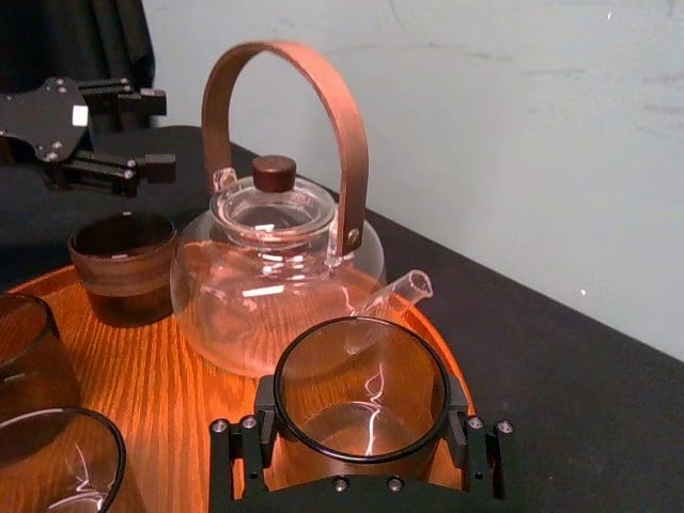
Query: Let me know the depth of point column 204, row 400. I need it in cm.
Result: About 24.7 cm.
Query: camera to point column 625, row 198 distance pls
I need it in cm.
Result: It's 30.3 cm away.
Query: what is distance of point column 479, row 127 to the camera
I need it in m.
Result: Approximately 0.371 m.
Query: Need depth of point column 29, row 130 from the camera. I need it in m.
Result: Estimated at 0.257 m.
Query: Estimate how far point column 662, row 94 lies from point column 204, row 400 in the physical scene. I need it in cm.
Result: ~34.5 cm
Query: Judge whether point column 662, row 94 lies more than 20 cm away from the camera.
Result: yes
